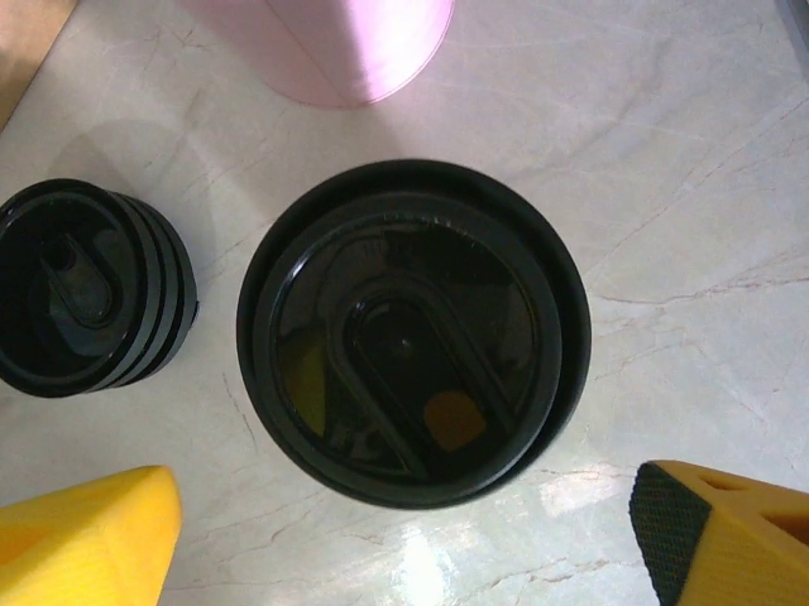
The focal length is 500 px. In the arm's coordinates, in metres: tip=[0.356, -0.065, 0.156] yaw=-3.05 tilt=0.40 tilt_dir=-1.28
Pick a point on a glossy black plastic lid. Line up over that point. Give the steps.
Glossy black plastic lid: at (411, 333)
Where the gripper would land: (415, 445)
Offset right in the picture ≈ 0.000 m
Offset up in the picture ≈ 0.026 m
Picture right, in the arm's axes = (cos(yaw), sin(yaw)) = (cos(-3.05), sin(-3.05)) = (-0.996, -0.091)
Picture up, in the arm's axes = (-sin(yaw), cos(yaw)) = (0.091, -0.996)
Move = offset right × picture right + offset up × picture up = 0.000 × (-0.996, -0.091) + 0.026 × (0.091, -0.996) = (0.002, -0.026) m
New position = tip + move = (0.356, -0.065) + (0.002, -0.026) = (0.358, -0.091) m
Distance to move = √(0.002² + (-0.026)²) = 0.026 m
Lined up to begin with (within 0.02 m)? 0.026 ≥ 0.02, so no
